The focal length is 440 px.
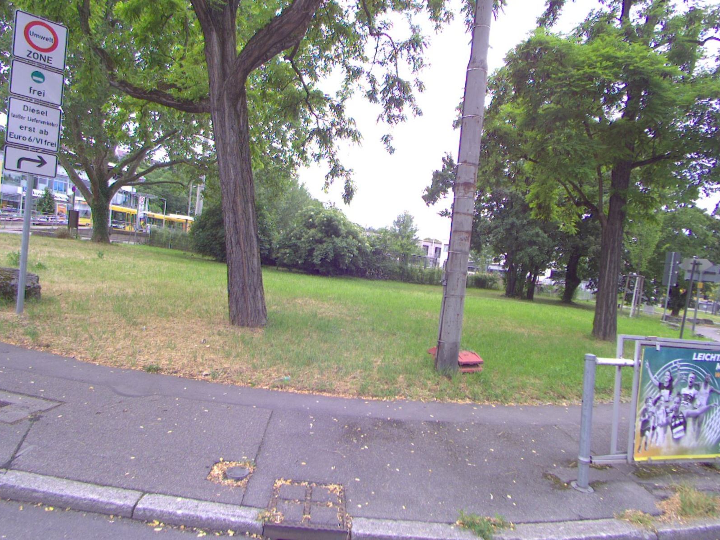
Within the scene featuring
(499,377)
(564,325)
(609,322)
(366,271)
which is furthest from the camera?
(366,271)

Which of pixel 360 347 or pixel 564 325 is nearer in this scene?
pixel 360 347

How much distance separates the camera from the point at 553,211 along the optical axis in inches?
557

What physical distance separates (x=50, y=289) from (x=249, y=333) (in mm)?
4728

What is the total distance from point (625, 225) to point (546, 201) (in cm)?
257

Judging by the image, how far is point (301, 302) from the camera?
1121 centimetres

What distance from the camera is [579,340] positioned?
9.91 m

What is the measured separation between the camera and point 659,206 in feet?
34.6

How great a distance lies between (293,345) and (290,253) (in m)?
18.3

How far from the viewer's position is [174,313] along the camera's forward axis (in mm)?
7486

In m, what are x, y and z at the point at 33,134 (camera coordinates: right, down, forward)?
(-4.44, -1.77, 6.05)

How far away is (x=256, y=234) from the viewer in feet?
23.0

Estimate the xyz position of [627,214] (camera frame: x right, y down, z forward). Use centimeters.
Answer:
(643, -128, 1080)

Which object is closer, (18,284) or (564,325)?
(18,284)

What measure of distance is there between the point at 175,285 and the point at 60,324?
493 cm

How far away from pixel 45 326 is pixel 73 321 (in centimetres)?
39

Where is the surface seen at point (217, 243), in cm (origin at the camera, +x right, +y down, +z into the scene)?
(-836, -148, 2590)

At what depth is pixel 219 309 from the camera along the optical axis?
8.48m

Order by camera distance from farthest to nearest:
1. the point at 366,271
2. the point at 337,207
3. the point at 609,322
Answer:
the point at 366,271
the point at 337,207
the point at 609,322

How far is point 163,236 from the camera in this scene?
3512 cm

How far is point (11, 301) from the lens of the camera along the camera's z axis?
21.4ft

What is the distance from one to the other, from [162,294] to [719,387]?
8.90 m

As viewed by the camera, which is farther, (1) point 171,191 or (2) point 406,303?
(1) point 171,191
